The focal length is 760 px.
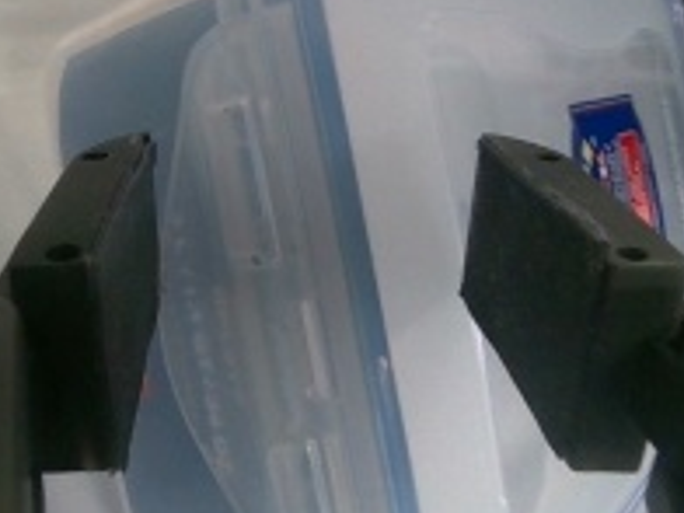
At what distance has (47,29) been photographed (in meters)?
0.175

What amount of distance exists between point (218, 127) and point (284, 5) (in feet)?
0.061

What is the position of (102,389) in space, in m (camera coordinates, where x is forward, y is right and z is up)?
(0.078, -0.025, -0.014)

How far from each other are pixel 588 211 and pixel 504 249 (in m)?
0.016

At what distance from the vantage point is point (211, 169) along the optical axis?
103mm

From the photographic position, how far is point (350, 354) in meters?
0.096

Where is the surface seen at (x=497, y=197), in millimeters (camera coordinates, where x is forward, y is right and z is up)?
(100, 20, 8)

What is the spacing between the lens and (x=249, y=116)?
0.098m

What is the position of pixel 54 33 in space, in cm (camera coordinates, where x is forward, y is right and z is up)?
(17.7, -7.1, 5.5)

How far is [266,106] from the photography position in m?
0.096

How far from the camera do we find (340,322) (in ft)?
0.314

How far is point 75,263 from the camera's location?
0.073 meters

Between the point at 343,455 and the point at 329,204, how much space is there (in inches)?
1.24

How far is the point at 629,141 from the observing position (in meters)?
0.209

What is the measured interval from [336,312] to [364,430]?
15 mm

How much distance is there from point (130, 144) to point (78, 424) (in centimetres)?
3.9

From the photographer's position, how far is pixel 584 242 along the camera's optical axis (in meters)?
0.082
